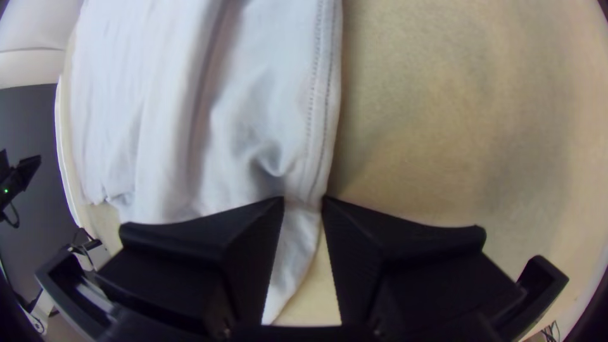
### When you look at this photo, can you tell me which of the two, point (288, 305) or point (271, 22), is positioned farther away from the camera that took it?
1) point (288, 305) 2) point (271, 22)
1

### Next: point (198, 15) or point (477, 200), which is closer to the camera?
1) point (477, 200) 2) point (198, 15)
1

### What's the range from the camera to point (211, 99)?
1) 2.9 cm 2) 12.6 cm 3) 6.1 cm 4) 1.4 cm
2

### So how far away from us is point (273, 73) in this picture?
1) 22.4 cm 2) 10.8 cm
2

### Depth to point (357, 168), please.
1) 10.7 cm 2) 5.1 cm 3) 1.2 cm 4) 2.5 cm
1

